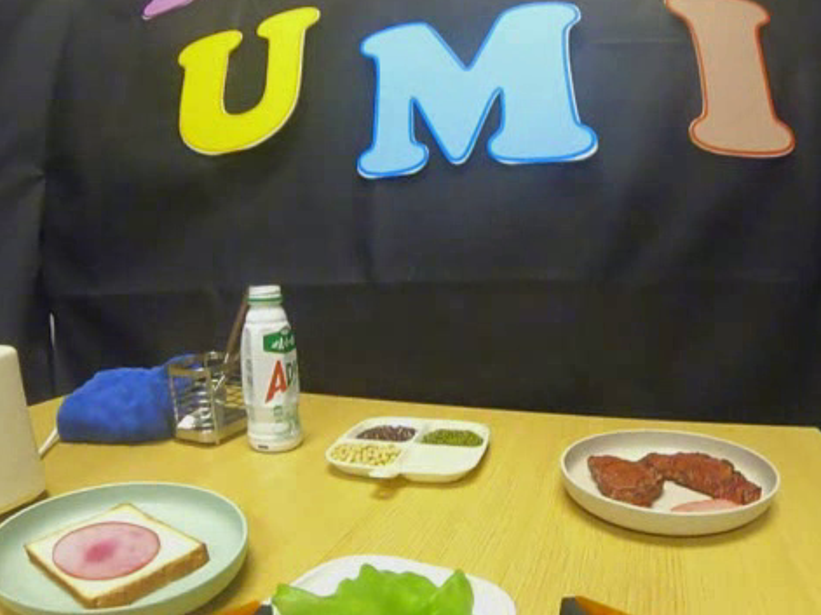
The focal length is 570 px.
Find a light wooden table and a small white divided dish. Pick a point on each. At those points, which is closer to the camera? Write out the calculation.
Light wooden table: pixel (774, 575), depth ~ 32.4 cm
Small white divided dish: pixel (410, 448), depth ~ 59.7 cm
Comparison: 32.4 < 59.7
Closer: light wooden table
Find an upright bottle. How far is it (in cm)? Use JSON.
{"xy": [271, 370], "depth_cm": 60.7}
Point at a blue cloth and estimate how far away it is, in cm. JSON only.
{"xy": [115, 406], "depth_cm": 62.8}
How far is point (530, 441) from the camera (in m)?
0.666
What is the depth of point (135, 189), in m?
0.948
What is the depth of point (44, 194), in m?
1.034
